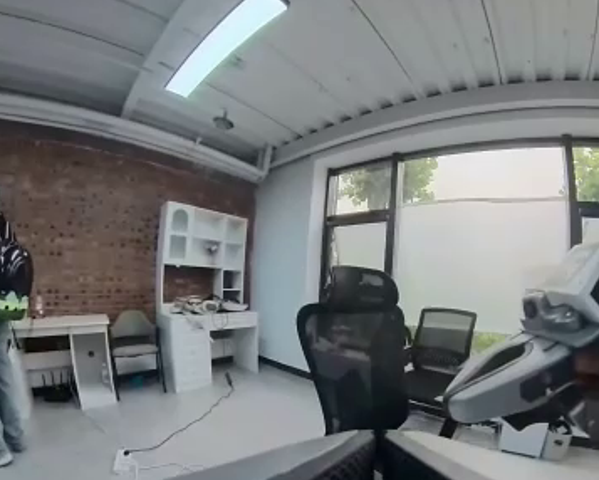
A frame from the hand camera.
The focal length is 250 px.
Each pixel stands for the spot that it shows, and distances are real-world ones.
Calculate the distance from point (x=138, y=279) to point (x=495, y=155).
384.8cm
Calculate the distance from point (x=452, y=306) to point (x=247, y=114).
293.7cm
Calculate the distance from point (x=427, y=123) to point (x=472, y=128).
42.5cm
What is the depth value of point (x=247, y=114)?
286.7cm
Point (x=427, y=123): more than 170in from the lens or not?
no
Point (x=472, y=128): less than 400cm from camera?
yes
